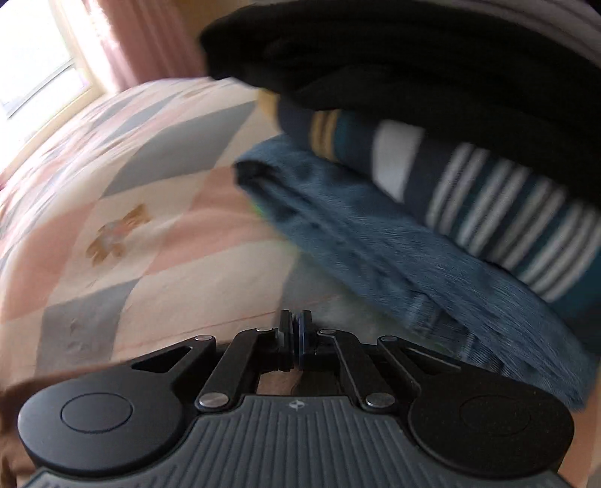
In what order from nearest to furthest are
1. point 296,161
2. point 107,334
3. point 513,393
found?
point 513,393 < point 296,161 < point 107,334

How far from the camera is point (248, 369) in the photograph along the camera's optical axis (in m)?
0.073

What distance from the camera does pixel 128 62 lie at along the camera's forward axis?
1025 mm

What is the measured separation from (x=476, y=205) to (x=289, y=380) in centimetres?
11.0

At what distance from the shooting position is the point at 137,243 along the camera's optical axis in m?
0.213

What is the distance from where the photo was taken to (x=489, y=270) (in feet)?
0.289

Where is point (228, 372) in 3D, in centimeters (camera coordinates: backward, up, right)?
(-6.8, -3.1, -1.8)

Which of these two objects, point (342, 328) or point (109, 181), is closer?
point (342, 328)

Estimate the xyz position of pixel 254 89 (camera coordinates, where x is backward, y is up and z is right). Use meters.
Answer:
(-0.333, 0.224, -0.060)

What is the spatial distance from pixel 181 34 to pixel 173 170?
1583 mm

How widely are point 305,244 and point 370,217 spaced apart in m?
0.046

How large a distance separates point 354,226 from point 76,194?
32.4 centimetres

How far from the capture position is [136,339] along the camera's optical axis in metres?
0.165

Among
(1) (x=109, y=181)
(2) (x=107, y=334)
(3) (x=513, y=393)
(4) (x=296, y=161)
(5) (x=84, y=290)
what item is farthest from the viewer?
(1) (x=109, y=181)

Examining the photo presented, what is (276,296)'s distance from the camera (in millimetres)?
166

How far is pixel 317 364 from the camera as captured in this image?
0.093 meters

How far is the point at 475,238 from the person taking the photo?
0.088 metres

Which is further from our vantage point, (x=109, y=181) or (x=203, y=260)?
(x=109, y=181)

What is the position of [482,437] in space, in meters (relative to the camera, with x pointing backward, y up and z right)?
(-0.039, -0.037, 0.037)

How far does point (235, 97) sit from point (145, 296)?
283 millimetres

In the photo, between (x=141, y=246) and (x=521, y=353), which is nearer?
(x=521, y=353)

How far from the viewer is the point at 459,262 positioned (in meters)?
0.096

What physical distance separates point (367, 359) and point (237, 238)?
0.479 ft
